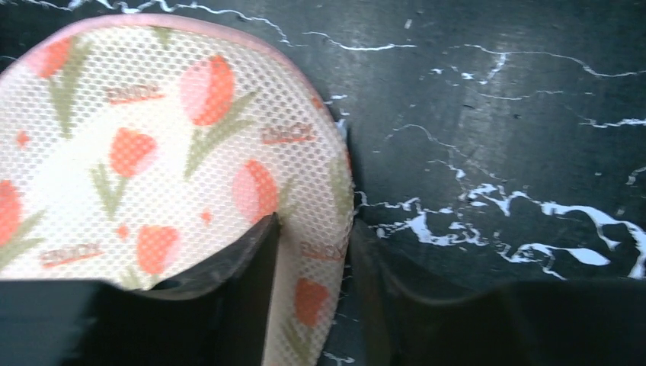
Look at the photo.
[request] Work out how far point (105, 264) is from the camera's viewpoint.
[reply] About 14.5 cm from the camera.
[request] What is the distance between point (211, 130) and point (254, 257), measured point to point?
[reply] Best guess: 6.5 cm.
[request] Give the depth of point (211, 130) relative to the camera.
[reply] It's roughly 13.7 cm from the lens.
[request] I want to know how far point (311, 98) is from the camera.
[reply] About 13.7 cm.
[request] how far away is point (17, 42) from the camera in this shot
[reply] About 19.4 cm from the camera.
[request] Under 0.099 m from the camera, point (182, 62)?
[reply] no
